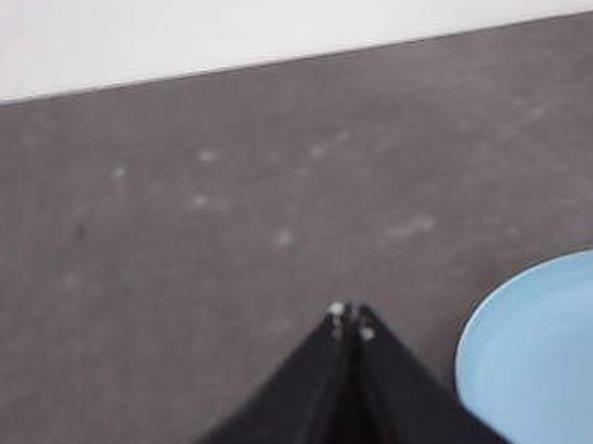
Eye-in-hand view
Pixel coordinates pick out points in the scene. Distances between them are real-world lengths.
Q1. What's the length of the vector from the spot at pixel column 78, row 328 to the spot at pixel column 512, row 356?
A1. 0.223 m

Q2. What distance is the spot at pixel column 512, row 356 from the camera at?
A2. 0.378 m

Q3. Which is nearer in depth, the spot at pixel column 323, row 147 or the spot at pixel column 129, row 357?
A3. the spot at pixel column 129, row 357

Q4. How far away from the viewer does the spot at pixel column 461, row 29 sit?
A4. 0.853 m

Q5. Which is the more distant of the spot at pixel column 78, row 328 and the spot at pixel column 13, row 22?
A5. the spot at pixel column 13, row 22

